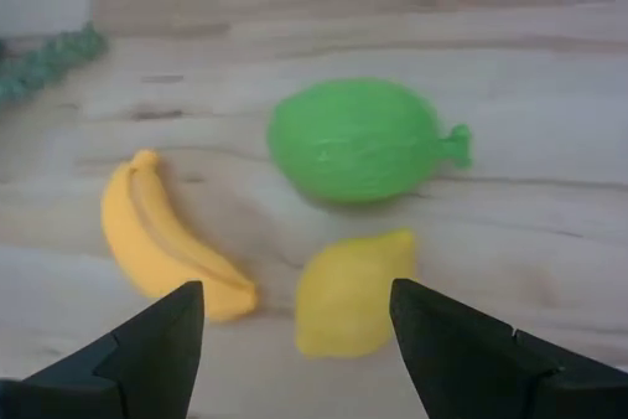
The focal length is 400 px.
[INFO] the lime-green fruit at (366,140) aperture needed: 0.048 m.
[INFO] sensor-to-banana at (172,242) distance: 0.178 m.
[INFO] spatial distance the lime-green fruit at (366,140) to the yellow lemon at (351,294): 0.056 m.
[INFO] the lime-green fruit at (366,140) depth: 0.147 m.
